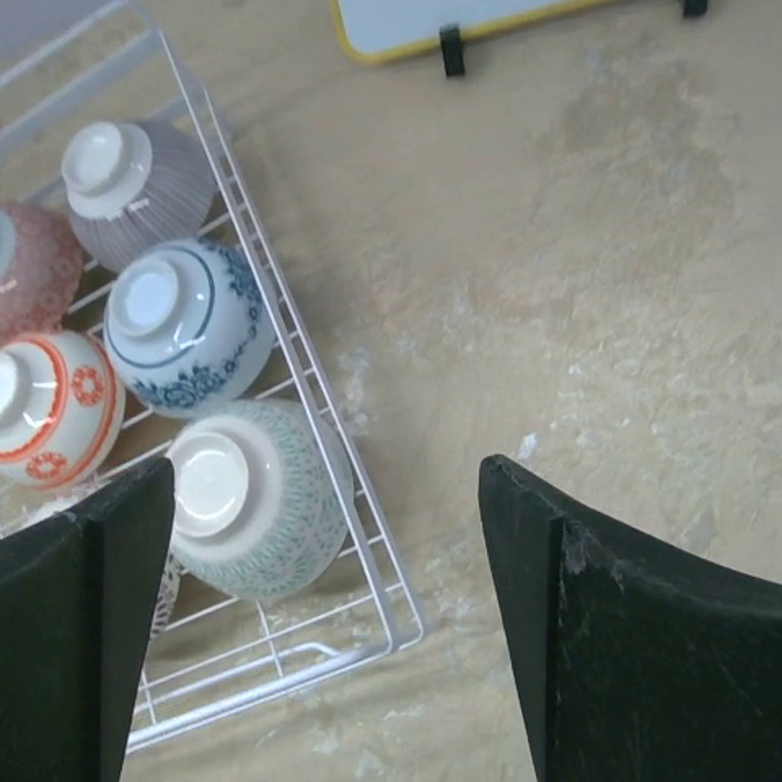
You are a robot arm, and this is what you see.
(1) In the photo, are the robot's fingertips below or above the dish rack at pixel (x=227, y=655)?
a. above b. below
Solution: a
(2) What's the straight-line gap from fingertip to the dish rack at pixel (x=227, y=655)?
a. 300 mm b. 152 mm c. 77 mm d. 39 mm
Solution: a
